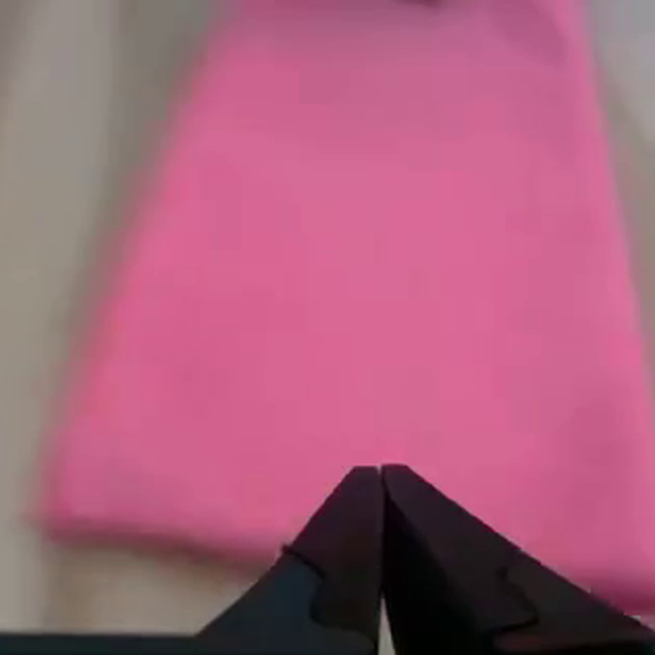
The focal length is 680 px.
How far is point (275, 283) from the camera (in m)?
0.19
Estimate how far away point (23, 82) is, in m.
0.24
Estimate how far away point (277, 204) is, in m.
0.21
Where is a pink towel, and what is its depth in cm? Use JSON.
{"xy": [371, 308], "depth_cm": 19.1}
